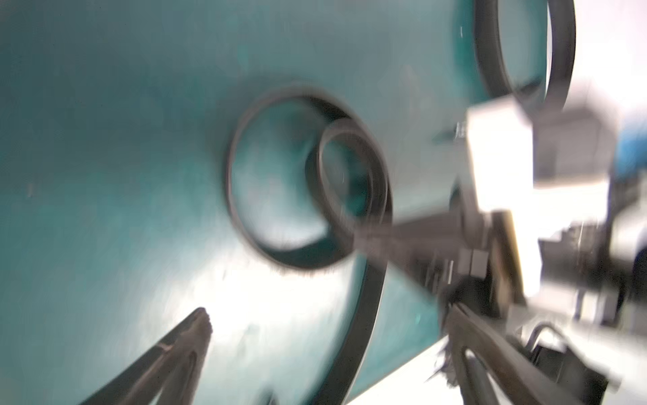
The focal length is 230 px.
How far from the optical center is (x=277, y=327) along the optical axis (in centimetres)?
23.1

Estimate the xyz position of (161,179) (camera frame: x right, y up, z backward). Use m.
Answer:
(-0.126, 0.013, -0.179)

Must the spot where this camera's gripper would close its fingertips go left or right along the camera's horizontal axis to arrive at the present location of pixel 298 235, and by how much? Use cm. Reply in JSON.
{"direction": "left", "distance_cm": 2.4}

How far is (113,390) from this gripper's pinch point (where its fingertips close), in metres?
0.065

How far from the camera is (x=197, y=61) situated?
0.603ft

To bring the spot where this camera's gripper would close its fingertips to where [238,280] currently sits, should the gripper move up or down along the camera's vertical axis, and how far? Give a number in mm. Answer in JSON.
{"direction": "down", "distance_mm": 22}

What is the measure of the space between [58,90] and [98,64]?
0.029 m

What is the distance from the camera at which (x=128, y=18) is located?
0.533 ft

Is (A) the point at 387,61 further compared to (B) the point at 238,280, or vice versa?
(A) the point at 387,61

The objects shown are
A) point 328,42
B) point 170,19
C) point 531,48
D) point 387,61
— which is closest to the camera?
point 170,19

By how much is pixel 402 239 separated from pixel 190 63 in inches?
8.40

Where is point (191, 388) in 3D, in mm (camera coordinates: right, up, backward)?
(-48, -66, -84)

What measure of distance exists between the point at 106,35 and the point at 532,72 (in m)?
0.623

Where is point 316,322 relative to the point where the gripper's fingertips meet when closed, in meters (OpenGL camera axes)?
(-0.005, -0.079, -0.156)

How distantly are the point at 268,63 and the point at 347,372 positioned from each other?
327mm

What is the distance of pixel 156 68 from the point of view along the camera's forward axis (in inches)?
6.77

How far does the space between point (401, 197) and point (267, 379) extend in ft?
0.805

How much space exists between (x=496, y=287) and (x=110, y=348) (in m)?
0.284

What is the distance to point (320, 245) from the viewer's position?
24.7 cm

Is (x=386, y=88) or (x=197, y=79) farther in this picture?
(x=386, y=88)

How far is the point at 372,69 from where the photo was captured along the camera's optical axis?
26.1 cm

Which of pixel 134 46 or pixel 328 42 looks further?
pixel 328 42

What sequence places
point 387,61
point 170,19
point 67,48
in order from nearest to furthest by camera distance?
1. point 67,48
2. point 170,19
3. point 387,61

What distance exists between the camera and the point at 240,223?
8.18 inches

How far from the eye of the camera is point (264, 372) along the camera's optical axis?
228 mm

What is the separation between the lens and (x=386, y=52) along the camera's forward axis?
0.268m

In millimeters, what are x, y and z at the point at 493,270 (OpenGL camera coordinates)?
(119, -47, -156)
